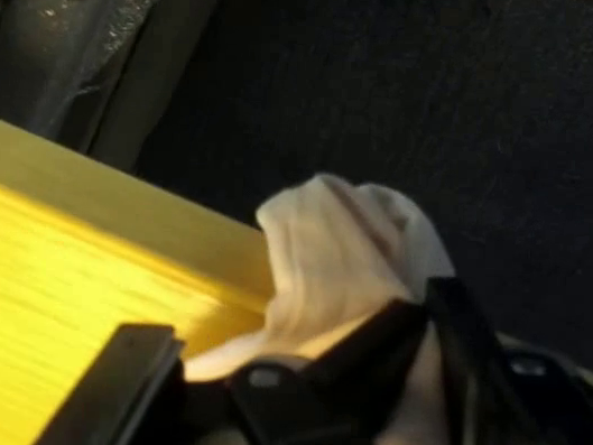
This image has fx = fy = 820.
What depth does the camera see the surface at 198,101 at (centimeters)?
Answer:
In this image, the depth of the surface at 198,101 is roughly 95 centimeters.
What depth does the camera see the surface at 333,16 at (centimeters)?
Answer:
In this image, the depth of the surface at 333,16 is roughly 87 centimeters.
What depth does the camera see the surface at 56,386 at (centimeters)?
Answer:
In this image, the depth of the surface at 56,386 is roughly 20 centimeters.
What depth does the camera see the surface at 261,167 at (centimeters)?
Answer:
In this image, the depth of the surface at 261,167 is roughly 96 centimeters.
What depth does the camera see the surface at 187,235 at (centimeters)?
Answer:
In this image, the depth of the surface at 187,235 is roughly 19 centimeters.
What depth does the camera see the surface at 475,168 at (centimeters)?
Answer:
In this image, the depth of the surface at 475,168 is roughly 90 centimeters.
